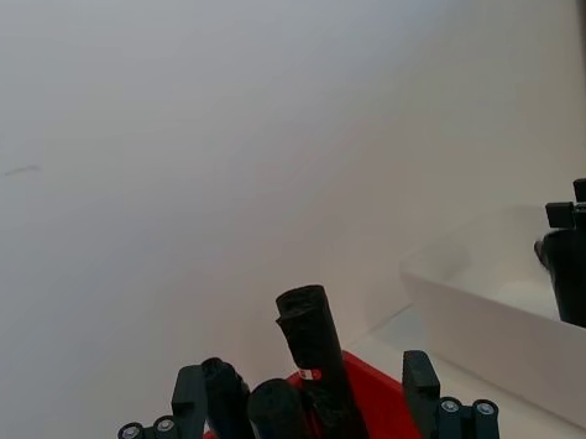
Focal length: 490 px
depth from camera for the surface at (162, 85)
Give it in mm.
510 millimeters.
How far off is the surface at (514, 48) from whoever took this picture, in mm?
735 millimeters.
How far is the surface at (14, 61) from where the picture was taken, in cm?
44.6 centimeters.
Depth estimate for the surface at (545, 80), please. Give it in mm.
773 millimeters.
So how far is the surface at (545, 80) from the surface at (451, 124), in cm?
20.8 centimeters.
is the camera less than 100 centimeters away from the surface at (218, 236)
Yes.
